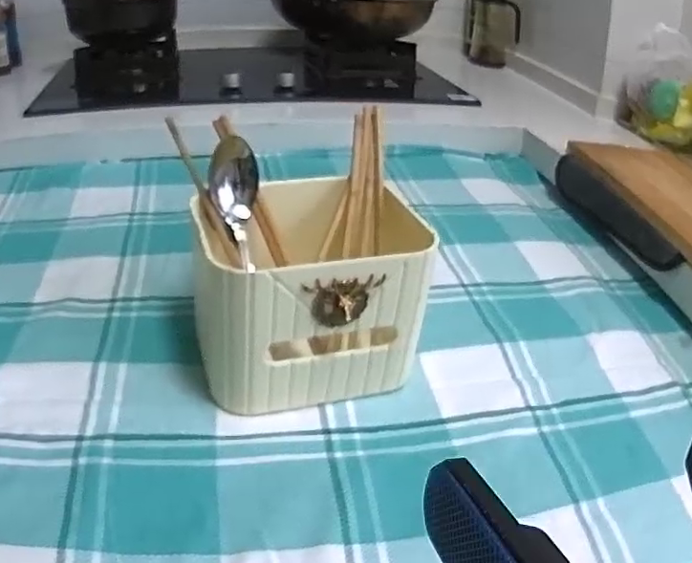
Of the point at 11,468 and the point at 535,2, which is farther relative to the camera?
the point at 535,2

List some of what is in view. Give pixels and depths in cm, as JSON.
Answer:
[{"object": "metal spoon", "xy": [235, 192], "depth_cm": 41.8}, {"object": "cream utensil holder", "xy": [314, 312], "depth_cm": 37.6}, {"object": "teal checked tablecloth", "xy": [181, 541], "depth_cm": 31.5}]

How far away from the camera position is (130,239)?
59.7 centimetres

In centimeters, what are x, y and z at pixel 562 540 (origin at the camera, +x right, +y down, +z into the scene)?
(15.4, 16.4, 34.8)

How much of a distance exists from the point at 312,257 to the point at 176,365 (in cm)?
14.2

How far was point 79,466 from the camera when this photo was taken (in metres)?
0.347

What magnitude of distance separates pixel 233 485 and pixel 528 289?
372 mm

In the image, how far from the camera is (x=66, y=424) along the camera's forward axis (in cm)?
37.5

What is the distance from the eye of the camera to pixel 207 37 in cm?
120.5

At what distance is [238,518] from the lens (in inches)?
13.26

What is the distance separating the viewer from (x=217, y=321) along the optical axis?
37.7cm

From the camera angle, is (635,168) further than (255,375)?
Yes

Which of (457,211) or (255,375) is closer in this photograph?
(255,375)

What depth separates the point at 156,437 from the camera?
1.247 feet

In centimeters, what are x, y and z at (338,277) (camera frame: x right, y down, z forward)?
(-0.4, -0.2, 36.9)

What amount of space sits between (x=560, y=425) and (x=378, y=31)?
2.441 feet

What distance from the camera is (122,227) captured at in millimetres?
617

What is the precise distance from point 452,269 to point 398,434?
0.242 meters
